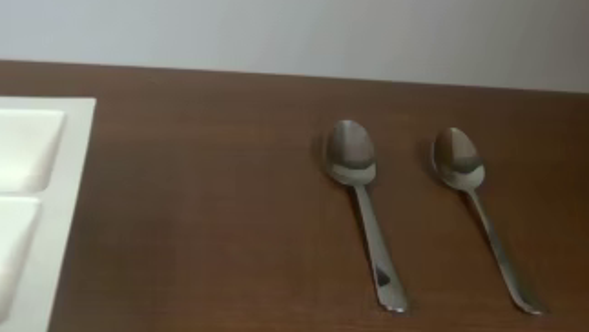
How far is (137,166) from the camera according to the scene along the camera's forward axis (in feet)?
1.455

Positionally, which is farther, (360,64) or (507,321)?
(360,64)

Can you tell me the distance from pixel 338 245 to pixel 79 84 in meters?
0.309

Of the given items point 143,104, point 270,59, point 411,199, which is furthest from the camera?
point 270,59

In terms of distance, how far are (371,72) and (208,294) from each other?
1.256ft

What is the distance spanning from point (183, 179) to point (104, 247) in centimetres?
9.5

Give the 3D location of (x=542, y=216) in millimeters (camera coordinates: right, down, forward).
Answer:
(182, 38, 466)

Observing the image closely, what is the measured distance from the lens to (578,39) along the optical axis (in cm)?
67.5

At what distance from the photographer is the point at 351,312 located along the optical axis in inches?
13.60

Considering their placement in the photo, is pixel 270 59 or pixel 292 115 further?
pixel 270 59

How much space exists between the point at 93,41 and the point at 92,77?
0.152 feet

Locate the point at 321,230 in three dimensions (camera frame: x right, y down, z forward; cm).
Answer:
(1.7, 4.4, 40.9)

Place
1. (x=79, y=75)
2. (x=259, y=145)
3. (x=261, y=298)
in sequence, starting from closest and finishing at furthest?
(x=261, y=298)
(x=259, y=145)
(x=79, y=75)

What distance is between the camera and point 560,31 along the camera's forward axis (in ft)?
2.191

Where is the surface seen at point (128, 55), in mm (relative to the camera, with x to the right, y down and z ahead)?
(-172, -114, 602)

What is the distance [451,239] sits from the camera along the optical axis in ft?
1.382

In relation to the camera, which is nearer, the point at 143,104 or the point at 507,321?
the point at 507,321

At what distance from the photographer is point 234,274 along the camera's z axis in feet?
1.172

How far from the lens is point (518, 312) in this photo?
1.211 ft

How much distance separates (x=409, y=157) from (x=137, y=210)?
23.6 cm

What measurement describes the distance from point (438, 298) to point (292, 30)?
34.5cm

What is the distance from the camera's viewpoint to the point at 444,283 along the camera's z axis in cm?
38.1

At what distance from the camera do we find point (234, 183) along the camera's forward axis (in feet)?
1.452
